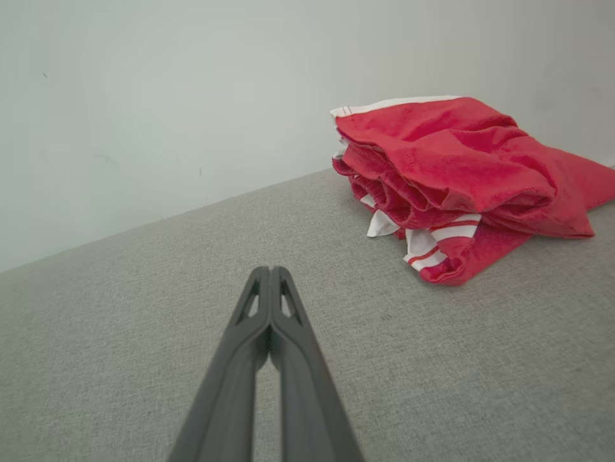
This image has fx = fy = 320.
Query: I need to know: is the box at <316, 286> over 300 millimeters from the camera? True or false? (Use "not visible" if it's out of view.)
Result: not visible
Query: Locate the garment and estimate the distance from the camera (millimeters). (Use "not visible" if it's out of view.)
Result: <460, 173>, 216 millimeters
